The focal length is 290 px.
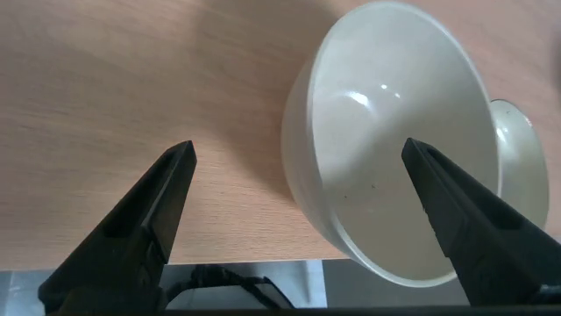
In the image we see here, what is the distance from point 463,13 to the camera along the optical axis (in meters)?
0.319

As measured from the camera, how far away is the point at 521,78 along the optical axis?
14.79 inches

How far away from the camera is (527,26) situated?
425 mm

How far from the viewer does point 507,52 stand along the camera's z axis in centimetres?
36.6

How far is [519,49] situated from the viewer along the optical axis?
392mm

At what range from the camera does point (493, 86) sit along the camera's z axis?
0.326m

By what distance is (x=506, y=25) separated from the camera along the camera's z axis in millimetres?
381

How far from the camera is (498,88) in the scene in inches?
13.11
